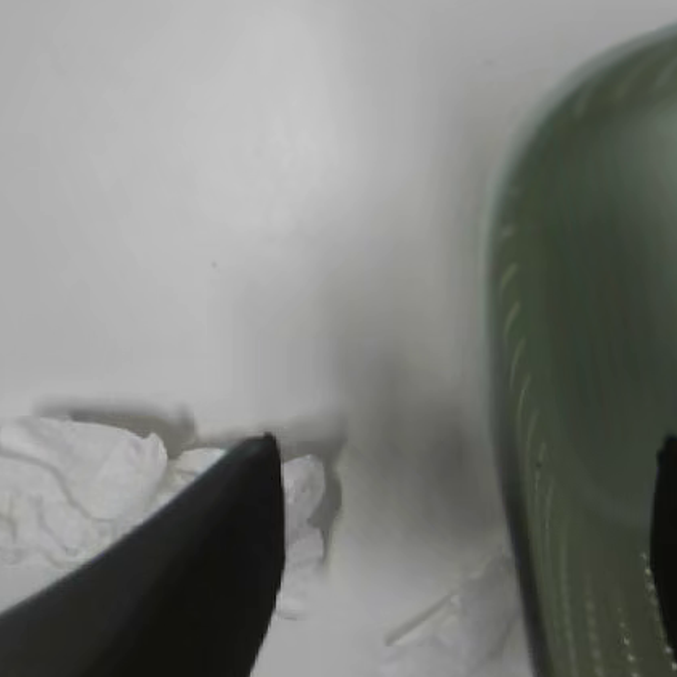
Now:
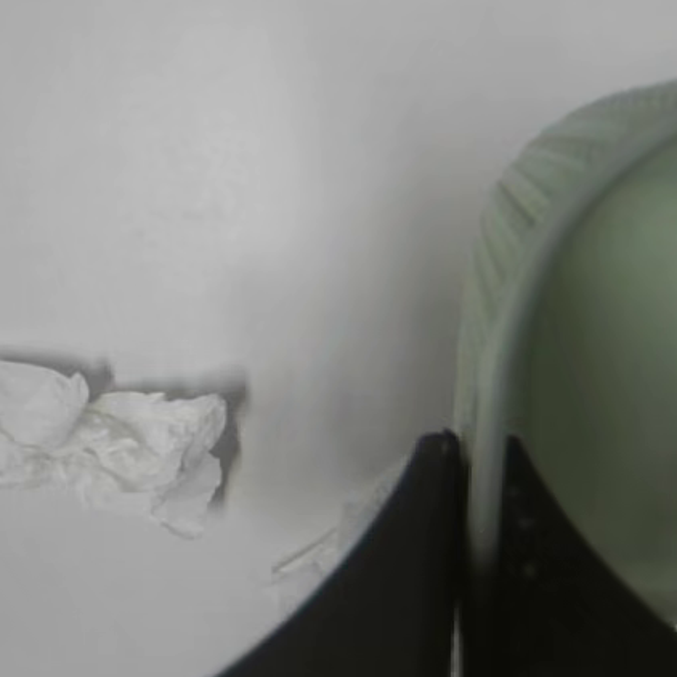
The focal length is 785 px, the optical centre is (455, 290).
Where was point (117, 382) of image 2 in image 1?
[200, 434]
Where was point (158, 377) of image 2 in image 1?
[245, 427]
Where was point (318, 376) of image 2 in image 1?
[428, 419]
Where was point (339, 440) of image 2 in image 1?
[455, 493]
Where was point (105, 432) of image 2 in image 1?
hidden
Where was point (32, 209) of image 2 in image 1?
[91, 241]
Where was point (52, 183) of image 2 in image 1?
[111, 210]
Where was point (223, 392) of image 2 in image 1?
[320, 446]
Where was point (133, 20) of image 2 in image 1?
[191, 7]
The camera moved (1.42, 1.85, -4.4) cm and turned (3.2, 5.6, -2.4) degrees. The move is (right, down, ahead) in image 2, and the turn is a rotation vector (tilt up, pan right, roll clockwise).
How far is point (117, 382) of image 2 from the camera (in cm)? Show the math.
In image 1: (200, 434)
Lens distortion: small
Corrected for the turn = (200, 434) rotated by (-3.2, -5.6, 2.4) degrees = (101, 473)
Disparity in y = 473 − 382 = 91 px
Pixels from centre = 473 − 290 = 183 px
Depth = (focal length × move down − pixels from centre × move ahead) / disparity = (785 × 1.85 − 183 × (-4.4)) / 91 = (1452.25 − (-805.2)) / 91 = 2257.45 / 91 = 24.8 cm
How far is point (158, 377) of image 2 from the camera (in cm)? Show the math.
In image 1: (245, 427)
Lens distortion: small
Corrected for the turn = (245, 427) rotated by (-3.2, -5.6, 2.4) degrees = (151, 467)
Disparity in y = 467 − 377 = 90 px
Pixels from centre = 467 − 290 = 177 px
Depth = (focal length × move down − pixels from centre × move ahead) / disparity = (785 × 1.85 − 177 × (-4.4)) / 90 = (1452.25 − (-778.8)) / 90 = 2231.05 / 90 = 24.8 cm
